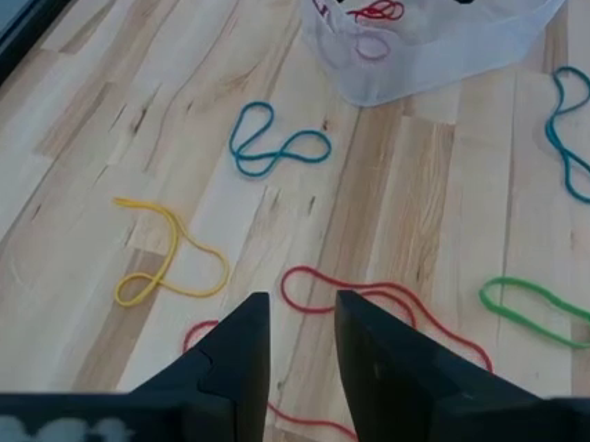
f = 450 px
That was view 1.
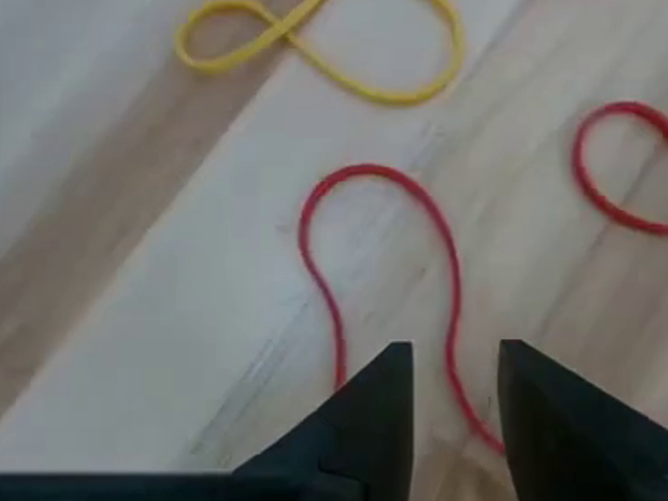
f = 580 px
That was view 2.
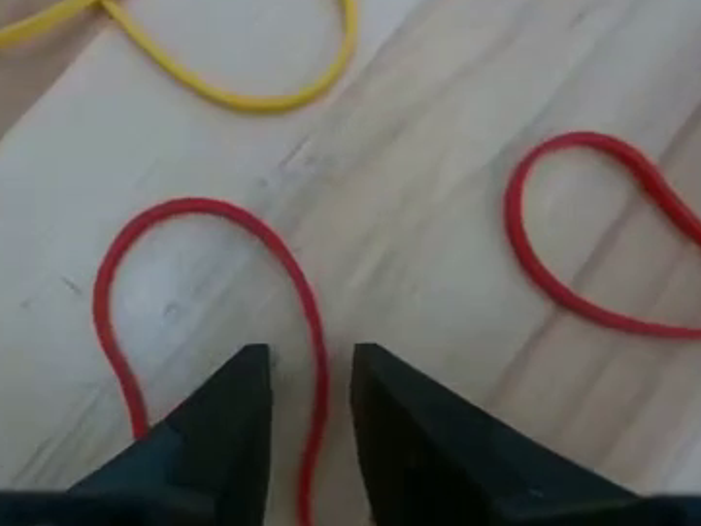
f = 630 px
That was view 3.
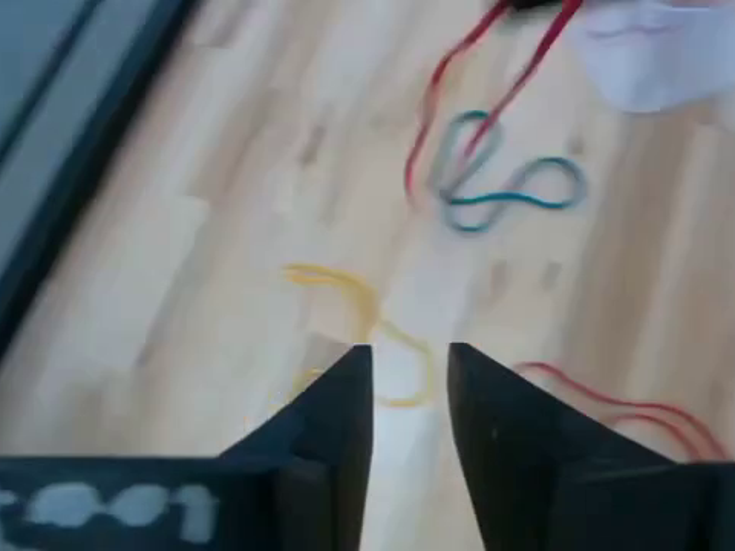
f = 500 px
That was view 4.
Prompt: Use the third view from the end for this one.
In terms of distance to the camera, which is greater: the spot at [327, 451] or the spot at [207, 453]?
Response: The spot at [207, 453]

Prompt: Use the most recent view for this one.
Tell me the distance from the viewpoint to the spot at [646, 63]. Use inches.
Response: 11.3in

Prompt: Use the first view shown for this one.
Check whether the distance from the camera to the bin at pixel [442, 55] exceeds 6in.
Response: Yes

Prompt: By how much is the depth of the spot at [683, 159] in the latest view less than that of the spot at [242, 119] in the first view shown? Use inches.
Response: 4.6in

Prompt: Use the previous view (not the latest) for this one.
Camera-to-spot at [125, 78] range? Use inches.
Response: 4.5in

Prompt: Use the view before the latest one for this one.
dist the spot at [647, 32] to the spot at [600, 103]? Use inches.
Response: 0.7in

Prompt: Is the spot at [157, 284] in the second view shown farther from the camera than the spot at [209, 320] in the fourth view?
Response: No

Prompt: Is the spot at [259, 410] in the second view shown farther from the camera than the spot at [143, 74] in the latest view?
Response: No

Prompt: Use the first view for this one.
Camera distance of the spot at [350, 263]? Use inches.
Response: 12.3in

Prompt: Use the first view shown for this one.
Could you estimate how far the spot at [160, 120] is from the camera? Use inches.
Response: 14.9in

